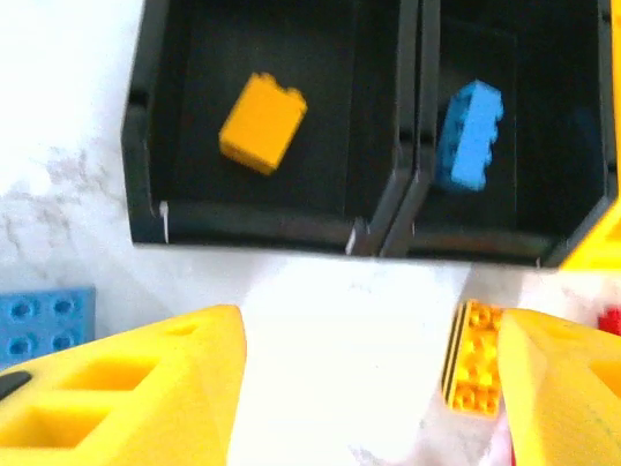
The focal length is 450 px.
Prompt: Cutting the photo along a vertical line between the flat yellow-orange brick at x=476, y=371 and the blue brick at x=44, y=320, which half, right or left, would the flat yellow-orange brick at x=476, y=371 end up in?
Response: right

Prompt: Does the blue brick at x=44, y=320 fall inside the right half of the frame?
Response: no

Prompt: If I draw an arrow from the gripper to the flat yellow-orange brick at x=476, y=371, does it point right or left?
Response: right

